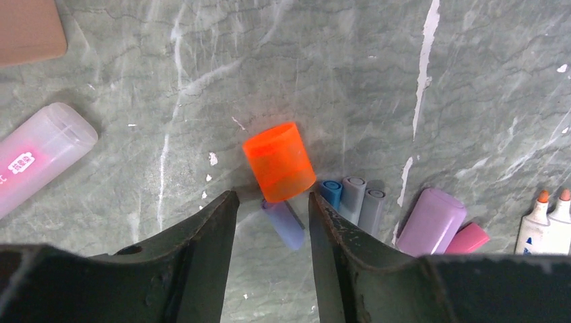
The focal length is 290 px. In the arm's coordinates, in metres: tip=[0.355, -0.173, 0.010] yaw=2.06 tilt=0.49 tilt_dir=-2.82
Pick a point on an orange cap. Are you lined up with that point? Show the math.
Orange cap: pixel (274, 149)
Going straight down, the gripper lands at: (272, 197)
Error right in the image: about 0.001 m
Error up in the image: about 0.029 m
Image right, in the arm's axes = (cos(yaw), sin(yaw)) = (cos(2.06), sin(2.06)) = (-0.470, 0.883)
Image up, in the arm's axes = (-sin(yaw), cos(yaw)) = (-0.883, -0.470)
Move = error right * image right + error up * image up = 0.001 * (-0.470, 0.883) + 0.029 * (-0.883, -0.470) = (-0.026, -0.013) m
New position = tip + move = (0.355, -0.173) + (-0.026, -0.013) = (0.329, -0.186) m
Length of the move = sqrt((-0.026)^2 + (-0.013)^2) = 0.029 m
Lined up (within 0.02 m)? 0.029 >= 0.02, so no
